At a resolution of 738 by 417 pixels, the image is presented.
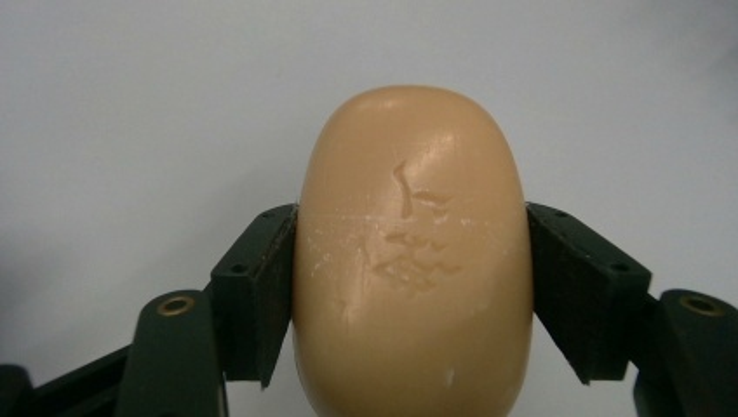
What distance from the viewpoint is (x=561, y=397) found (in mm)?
150

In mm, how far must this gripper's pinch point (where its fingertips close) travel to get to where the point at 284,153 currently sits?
109

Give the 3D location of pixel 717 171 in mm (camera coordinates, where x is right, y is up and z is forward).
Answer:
(192, 21, 206)

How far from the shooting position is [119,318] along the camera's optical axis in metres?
0.156

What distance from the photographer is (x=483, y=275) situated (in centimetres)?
7.5

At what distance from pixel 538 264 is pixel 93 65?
10.52 inches

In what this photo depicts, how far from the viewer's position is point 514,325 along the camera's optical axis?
7.6 cm

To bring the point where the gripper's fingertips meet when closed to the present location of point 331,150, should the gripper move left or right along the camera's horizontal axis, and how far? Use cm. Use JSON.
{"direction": "left", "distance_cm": 1.8}

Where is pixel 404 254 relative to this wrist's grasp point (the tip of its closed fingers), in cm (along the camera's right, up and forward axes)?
(-0.3, -0.2, -3.8)

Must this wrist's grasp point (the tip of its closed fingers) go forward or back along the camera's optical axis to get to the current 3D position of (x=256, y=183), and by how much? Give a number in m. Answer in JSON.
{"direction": "forward", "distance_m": 0.077}

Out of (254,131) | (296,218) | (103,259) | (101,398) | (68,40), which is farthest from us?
(68,40)

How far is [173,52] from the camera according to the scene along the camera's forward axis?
23.3cm

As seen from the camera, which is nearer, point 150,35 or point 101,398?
point 101,398

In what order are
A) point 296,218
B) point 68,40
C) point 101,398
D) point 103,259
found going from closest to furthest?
1. point 101,398
2. point 296,218
3. point 103,259
4. point 68,40

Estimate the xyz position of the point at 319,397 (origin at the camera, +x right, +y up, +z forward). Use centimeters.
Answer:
(-1.0, -3.8, 7.5)

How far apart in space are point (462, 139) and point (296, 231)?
0.140 feet

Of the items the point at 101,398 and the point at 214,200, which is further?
the point at 214,200

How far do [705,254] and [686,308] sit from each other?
16.3 cm

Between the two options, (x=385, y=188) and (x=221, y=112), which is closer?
(x=385, y=188)

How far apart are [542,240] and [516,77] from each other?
0.601 ft

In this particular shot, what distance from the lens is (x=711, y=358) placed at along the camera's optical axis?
52 millimetres

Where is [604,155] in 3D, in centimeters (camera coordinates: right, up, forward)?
(13.1, 3.0, 20.9)

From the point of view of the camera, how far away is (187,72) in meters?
0.226

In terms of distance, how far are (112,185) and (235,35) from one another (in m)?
0.123

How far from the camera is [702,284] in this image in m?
0.174

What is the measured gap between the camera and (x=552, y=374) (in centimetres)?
15.4

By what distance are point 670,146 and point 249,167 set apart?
0.235 metres
